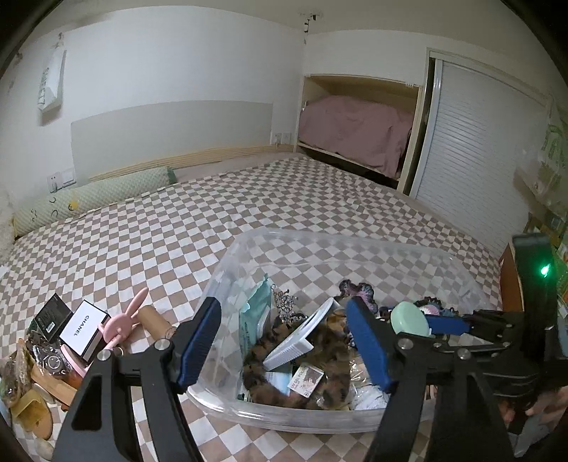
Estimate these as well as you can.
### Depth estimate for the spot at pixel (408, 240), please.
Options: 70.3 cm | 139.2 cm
70.3 cm

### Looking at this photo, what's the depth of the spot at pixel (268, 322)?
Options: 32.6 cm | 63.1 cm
32.6 cm

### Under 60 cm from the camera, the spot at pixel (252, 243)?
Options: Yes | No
Yes

